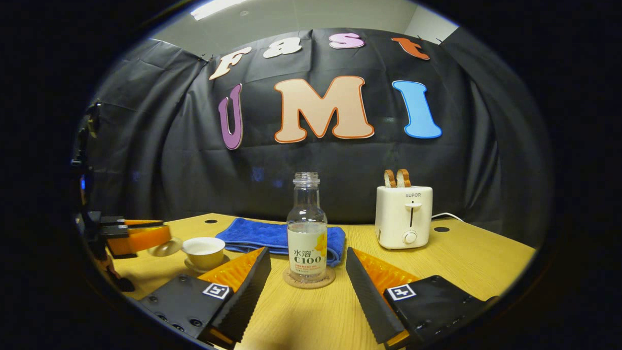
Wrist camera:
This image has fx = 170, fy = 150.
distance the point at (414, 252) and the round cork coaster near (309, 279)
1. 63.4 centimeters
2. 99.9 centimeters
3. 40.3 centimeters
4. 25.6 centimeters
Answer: 4
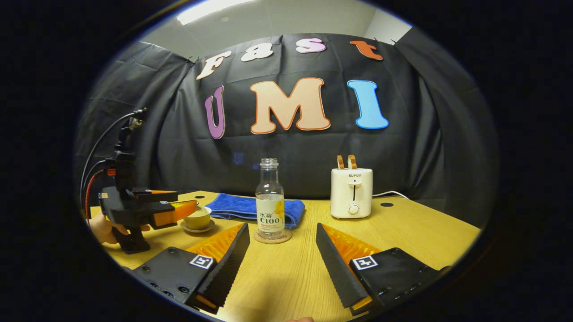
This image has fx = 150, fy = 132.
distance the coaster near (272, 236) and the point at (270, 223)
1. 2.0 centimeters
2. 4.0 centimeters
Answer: 2
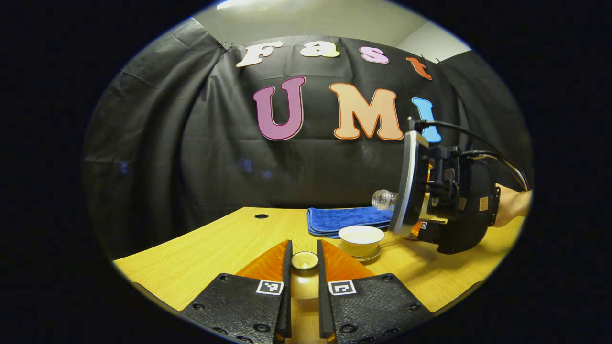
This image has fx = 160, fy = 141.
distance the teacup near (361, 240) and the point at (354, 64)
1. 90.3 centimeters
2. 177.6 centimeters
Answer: 1
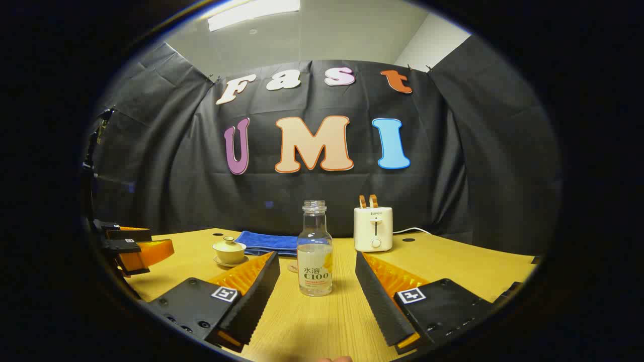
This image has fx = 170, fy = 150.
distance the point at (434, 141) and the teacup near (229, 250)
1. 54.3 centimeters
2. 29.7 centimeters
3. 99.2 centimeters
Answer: 3
